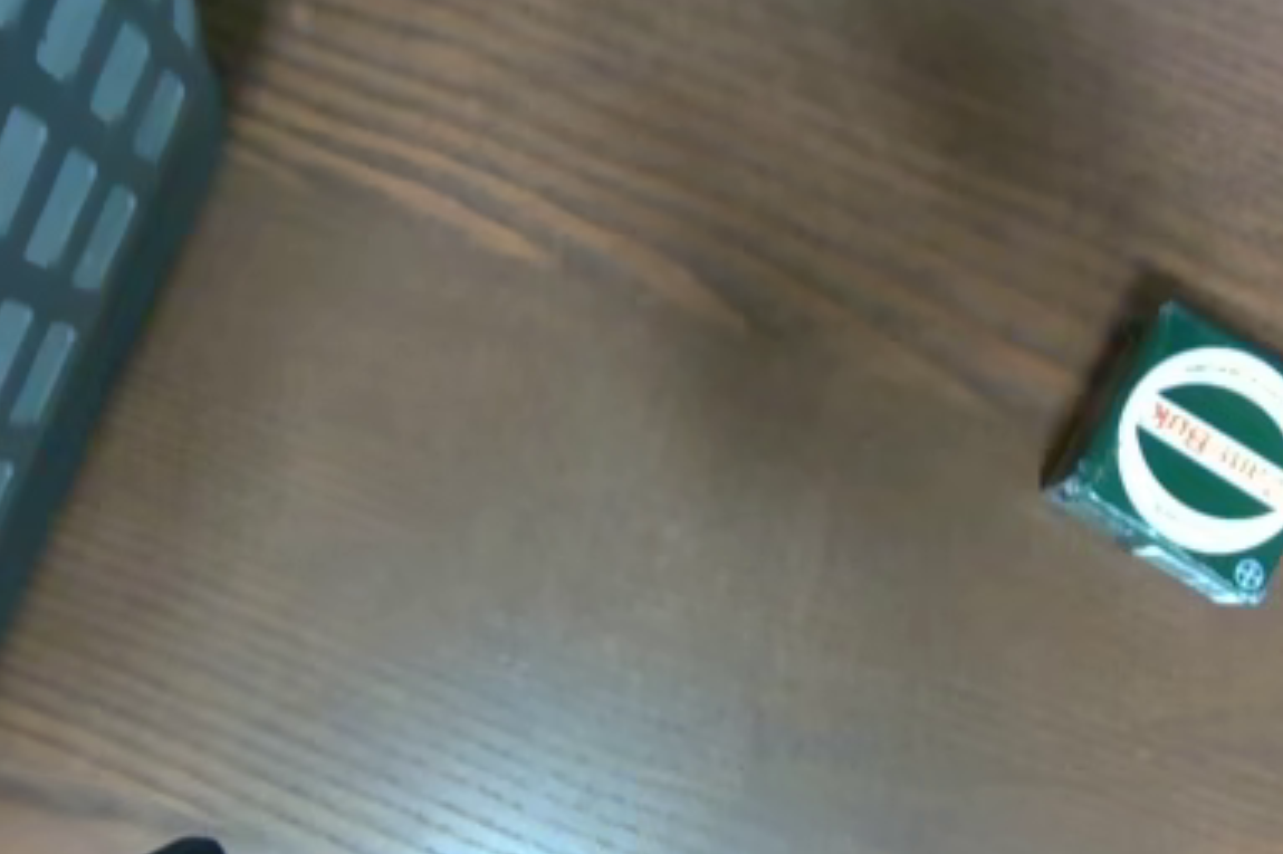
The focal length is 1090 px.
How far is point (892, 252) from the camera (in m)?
0.327
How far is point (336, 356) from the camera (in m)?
0.319
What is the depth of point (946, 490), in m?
0.321
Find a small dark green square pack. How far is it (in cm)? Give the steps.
Position in the image: (1224, 430)
Endpoints: (1148, 558), (1262, 354)
Apparent size = √((1262 - 1148)² + (558 - 354)²) = 234 px
Real size ≈ 6.5 cm
Depth = focal length × real size / apparent size = 1090 × 6.5 / 234 = 30.3 cm
